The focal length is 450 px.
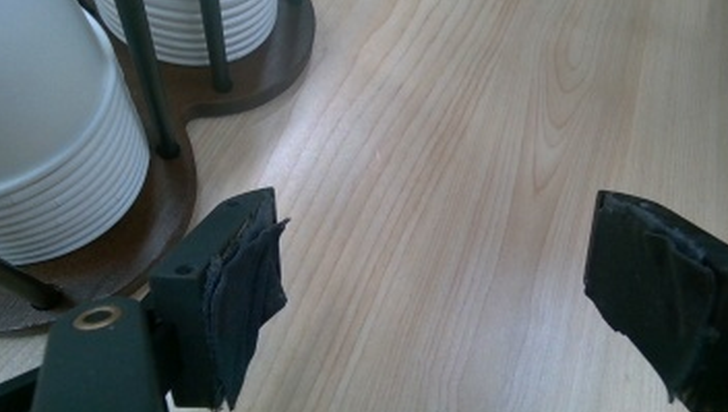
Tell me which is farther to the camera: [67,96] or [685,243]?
[67,96]

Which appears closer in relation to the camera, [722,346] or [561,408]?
[722,346]

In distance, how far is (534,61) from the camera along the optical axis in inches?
10.33

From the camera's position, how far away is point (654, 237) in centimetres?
7.8

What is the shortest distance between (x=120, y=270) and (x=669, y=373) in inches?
6.23

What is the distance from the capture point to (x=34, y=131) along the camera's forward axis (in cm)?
11.1

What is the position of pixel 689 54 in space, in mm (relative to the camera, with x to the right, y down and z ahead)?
(229, -106, 301)

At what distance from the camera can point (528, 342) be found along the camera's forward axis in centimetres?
18.8

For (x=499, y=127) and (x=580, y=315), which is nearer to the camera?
(x=580, y=315)

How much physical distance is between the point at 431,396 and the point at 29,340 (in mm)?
139

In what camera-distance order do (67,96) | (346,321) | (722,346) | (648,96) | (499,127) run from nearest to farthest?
(722,346) < (67,96) < (346,321) < (499,127) < (648,96)

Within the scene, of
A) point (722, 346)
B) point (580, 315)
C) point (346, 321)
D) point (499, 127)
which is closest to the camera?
point (722, 346)

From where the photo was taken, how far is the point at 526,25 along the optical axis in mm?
274

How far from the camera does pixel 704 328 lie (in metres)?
0.07

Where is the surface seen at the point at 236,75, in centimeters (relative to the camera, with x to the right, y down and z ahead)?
(-5.5, -5.7, 20.0)

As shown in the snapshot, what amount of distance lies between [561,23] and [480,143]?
12.2cm

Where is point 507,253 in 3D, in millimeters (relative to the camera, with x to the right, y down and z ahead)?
(67, 22, 204)

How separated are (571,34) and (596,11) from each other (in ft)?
0.12

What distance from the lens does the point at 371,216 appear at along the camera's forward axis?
0.646 ft

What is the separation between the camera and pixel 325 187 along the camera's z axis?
0.650ft

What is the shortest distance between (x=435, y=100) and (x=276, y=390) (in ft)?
0.51

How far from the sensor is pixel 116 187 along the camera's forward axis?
152mm

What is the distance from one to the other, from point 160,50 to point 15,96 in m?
0.09
